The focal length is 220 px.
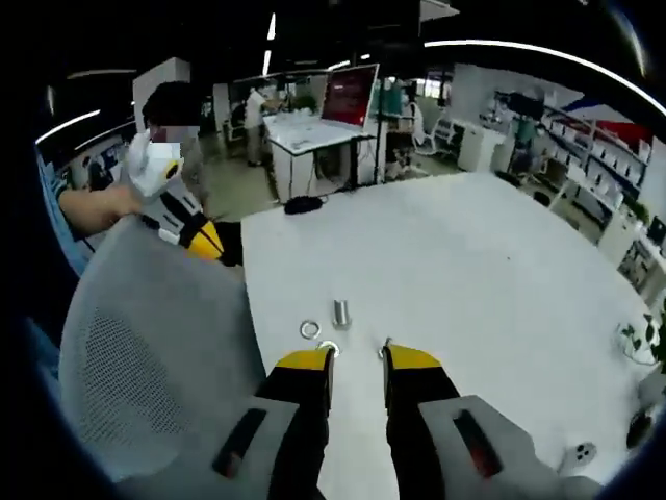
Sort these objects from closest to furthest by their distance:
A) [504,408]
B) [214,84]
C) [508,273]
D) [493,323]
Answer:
[504,408] < [493,323] < [508,273] < [214,84]

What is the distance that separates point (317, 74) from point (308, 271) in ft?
16.84

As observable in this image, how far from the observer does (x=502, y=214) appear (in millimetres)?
640

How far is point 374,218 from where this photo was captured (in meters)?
0.60

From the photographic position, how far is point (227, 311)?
1.125ft

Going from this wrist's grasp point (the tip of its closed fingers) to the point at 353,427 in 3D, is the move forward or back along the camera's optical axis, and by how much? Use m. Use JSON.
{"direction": "forward", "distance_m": 0.093}

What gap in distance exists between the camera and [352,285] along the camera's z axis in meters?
0.42

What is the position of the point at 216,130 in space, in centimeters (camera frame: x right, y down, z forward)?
(-284.1, -257.0, 362.1)

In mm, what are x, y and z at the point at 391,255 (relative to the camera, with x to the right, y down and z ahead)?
(94, 12, 479)

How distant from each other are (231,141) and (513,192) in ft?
16.27

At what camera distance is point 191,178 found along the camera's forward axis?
74.1 centimetres

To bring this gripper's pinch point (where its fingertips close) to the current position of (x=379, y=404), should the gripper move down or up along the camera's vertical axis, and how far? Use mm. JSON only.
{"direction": "down", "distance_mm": 155}

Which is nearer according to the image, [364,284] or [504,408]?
[504,408]

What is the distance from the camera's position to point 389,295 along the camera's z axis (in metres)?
0.40

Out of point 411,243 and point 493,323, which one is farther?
point 411,243

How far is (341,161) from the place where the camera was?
267.5cm

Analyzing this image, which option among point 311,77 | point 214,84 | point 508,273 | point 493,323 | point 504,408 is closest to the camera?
point 504,408

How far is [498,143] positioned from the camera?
3096mm

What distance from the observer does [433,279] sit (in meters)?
0.42

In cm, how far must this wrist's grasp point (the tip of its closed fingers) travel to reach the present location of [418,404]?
7.0

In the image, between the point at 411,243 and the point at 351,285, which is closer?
the point at 351,285

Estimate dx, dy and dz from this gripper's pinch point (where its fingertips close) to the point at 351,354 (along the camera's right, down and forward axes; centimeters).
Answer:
(-0.8, 10.3, 18.1)

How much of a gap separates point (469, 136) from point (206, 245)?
427.6cm

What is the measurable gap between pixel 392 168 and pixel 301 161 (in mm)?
1219

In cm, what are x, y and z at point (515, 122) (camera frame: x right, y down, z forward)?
(333.1, -255.1, 289.8)

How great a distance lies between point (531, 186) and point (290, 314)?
507.7 cm

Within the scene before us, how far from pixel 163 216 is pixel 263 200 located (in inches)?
99.24
